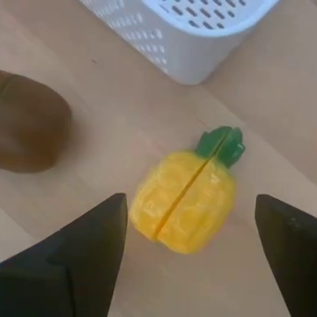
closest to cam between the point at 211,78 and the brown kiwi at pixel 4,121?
The brown kiwi at pixel 4,121
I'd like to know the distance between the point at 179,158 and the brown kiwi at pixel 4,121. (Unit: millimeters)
About 91mm
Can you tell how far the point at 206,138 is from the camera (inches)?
About 7in
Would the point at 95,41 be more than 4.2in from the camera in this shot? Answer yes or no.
Yes
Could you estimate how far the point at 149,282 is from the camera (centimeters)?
About 18cm
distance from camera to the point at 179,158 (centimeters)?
About 15cm
